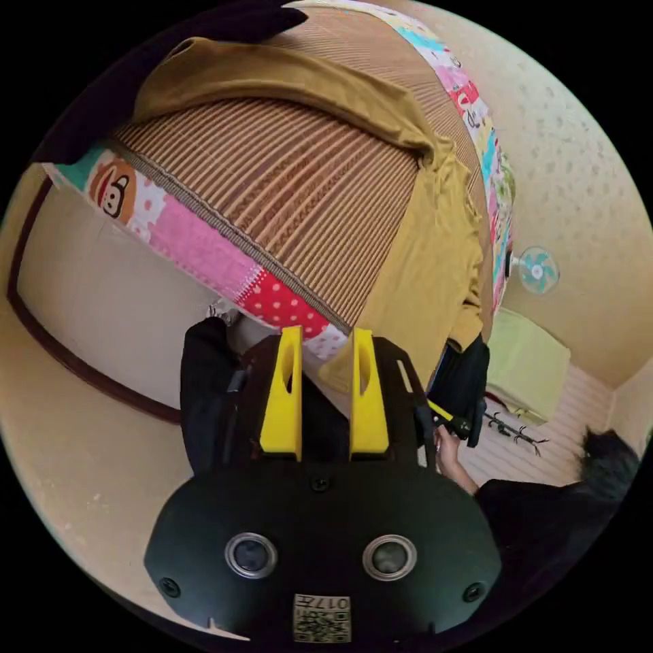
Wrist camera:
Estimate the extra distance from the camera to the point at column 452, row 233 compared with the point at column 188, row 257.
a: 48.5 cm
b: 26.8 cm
b
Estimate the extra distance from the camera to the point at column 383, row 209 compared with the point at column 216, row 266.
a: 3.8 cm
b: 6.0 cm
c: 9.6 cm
c
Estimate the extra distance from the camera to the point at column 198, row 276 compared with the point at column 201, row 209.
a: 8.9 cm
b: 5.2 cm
b
